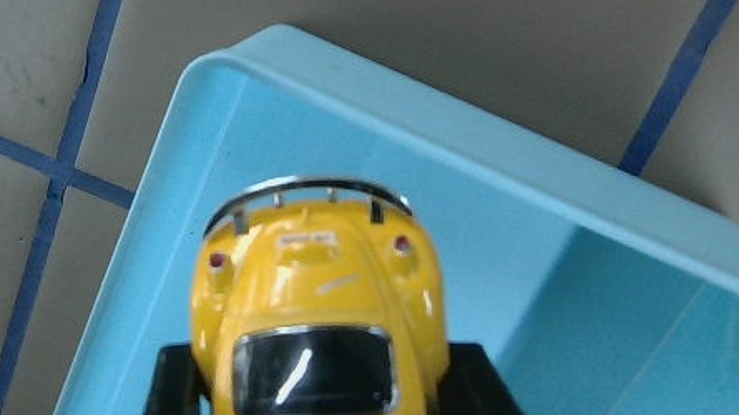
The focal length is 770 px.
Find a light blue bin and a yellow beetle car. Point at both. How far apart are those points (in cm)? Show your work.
Light blue bin: at (630, 316), depth ≈ 34.3 cm
Yellow beetle car: at (319, 337), depth ≈ 13.1 cm
Offset across the image ≈ 16.3 cm
Depth offset = 34.3 - 13.1 = 21.2 cm
Straight-line distance = √(offset across the image² + depth offset²) = √(16.3² + 21.2²) = 26.7 cm
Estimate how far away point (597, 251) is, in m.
0.34
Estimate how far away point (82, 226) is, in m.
0.39
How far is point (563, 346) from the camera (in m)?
0.35
